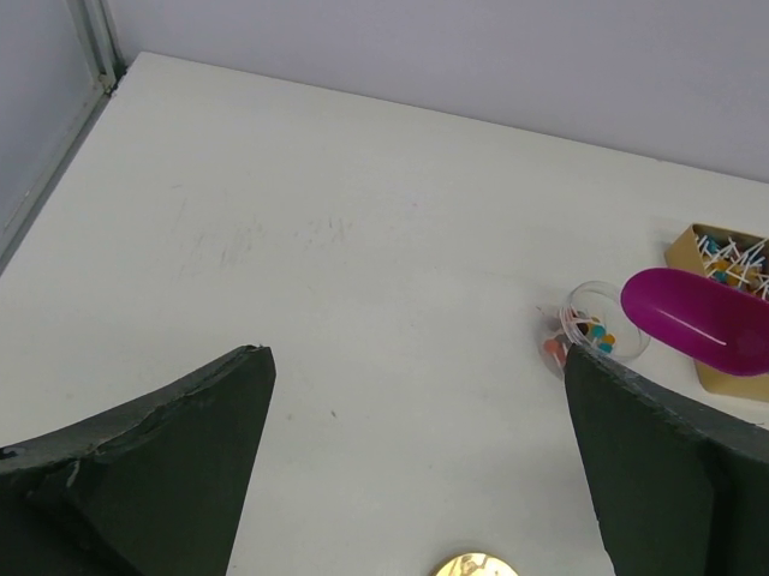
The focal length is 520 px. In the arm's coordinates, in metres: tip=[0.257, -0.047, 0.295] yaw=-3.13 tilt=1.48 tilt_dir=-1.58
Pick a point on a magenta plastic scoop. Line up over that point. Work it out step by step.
Magenta plastic scoop: pixel (716, 323)
Going straight down, the gripper lands at: (333, 535)
Gap right in the image ≈ 0.255 m
Gap up in the image ≈ 0.130 m
Image right, in the arm's axes = (cos(yaw), sin(yaw)) = (cos(-3.13), sin(-3.13)) = (-1.000, -0.012)
Image up, in the arm's axes = (-sin(yaw), cos(yaw)) = (0.012, -1.000)
Move = gap right · image right + gap up · image up = 0.255 · (-1.000, -0.012) + 0.130 · (0.012, -1.000) = (-0.253, -0.133) m
Goal = tip + move = (0.257, -0.047) + (-0.253, -0.133) = (0.004, -0.180) m
Length of the move = √((-0.253)² + (-0.133)²) = 0.286 m
Lined up before moving (within 0.02 m)? 0.286 ≥ 0.02, so no
